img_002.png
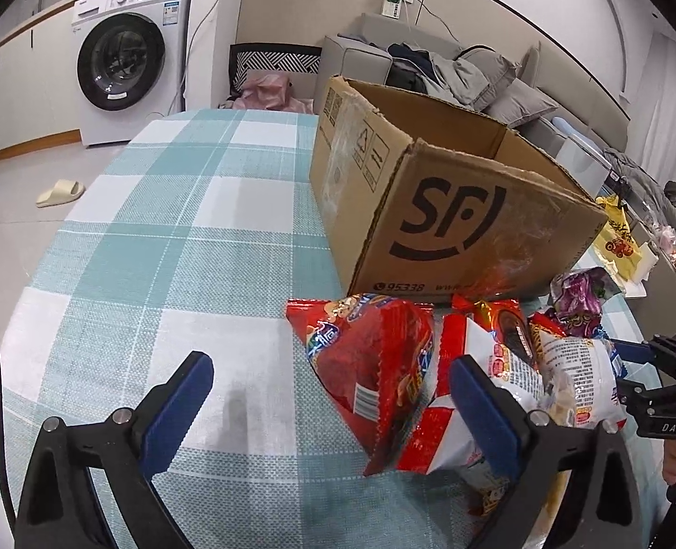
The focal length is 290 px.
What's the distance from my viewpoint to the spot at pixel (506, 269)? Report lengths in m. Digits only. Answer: 0.195
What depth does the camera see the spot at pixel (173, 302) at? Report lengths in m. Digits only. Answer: 0.174
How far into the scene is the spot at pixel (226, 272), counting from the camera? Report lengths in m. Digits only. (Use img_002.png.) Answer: 0.201
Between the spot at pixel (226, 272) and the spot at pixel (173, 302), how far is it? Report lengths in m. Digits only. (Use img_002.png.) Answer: 0.045
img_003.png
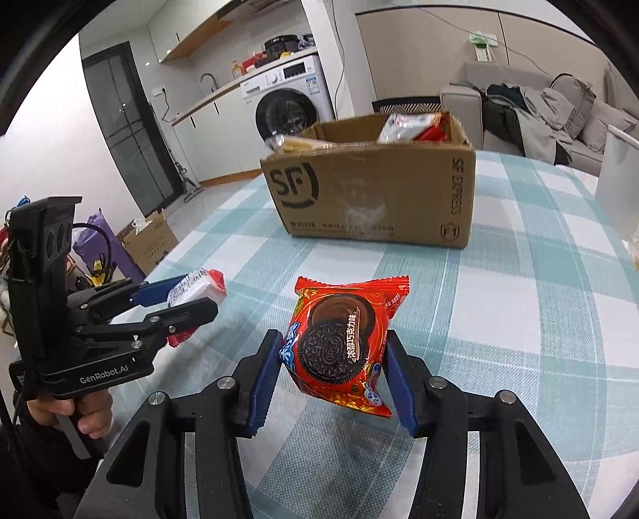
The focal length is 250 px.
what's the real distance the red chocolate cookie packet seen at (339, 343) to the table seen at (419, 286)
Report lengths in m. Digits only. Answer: 0.141
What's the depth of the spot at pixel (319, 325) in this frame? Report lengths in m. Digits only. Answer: 0.105
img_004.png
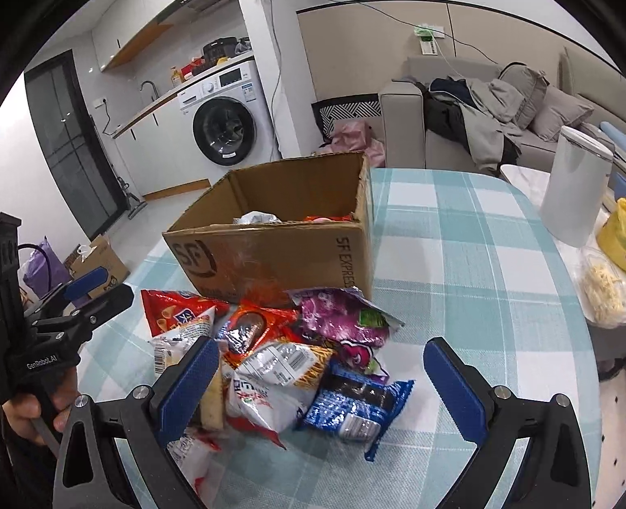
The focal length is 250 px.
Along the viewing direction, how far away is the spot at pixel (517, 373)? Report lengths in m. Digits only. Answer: 0.157
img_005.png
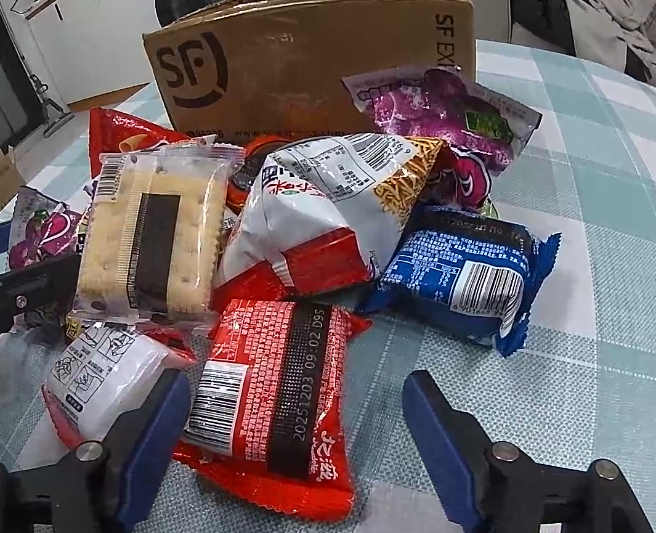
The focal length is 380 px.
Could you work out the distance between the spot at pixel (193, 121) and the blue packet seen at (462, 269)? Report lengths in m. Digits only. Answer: 0.224
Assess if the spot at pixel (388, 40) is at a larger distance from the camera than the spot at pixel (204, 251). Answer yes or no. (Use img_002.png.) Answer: yes
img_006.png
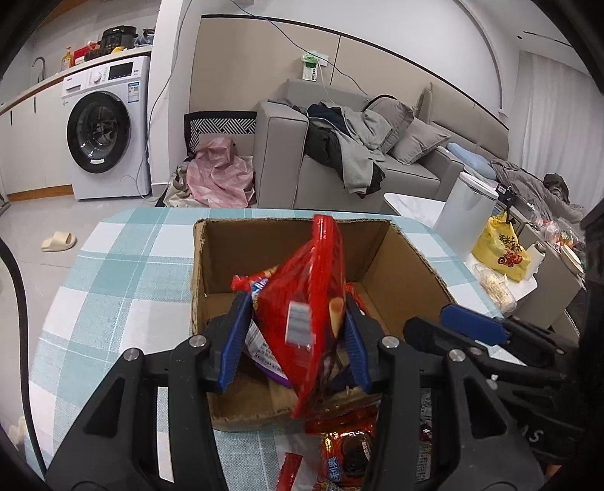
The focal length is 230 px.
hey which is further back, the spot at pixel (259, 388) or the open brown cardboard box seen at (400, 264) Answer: open brown cardboard box seen at (400, 264)
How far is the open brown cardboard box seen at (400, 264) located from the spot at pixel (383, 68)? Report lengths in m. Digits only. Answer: 2.313
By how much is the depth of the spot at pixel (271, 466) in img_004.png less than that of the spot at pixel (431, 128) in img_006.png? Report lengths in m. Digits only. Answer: 1.434
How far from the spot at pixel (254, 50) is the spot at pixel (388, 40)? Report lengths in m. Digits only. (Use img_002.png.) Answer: 0.859
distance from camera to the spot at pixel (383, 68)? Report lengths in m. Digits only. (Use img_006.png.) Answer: 1.698
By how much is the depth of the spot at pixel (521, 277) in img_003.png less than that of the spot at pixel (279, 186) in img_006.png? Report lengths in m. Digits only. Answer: 0.943
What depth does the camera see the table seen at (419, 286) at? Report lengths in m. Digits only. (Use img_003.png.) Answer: 0.214
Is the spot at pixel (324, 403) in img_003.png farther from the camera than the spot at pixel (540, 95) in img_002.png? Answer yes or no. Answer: no
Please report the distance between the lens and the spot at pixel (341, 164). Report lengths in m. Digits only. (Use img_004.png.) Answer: 0.313
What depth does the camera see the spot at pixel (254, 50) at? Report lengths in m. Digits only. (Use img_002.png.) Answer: 1.378
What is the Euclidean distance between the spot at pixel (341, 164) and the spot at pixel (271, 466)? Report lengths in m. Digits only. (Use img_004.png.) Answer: 0.347
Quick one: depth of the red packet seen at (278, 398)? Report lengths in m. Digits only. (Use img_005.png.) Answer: 0.121
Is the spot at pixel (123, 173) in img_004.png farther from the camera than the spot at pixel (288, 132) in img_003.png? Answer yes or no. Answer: yes
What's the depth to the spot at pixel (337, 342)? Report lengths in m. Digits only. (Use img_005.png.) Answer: 0.134
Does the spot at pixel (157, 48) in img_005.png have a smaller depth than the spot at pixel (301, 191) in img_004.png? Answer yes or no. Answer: yes
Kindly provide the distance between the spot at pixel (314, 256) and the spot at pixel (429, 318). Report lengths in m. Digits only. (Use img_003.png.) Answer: 0.148
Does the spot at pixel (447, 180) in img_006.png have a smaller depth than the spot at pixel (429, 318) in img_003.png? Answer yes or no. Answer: no
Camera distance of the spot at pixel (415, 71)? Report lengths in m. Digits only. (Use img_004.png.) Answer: 1.386
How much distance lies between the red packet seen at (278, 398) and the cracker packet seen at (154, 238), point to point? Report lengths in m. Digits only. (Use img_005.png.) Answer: 0.088
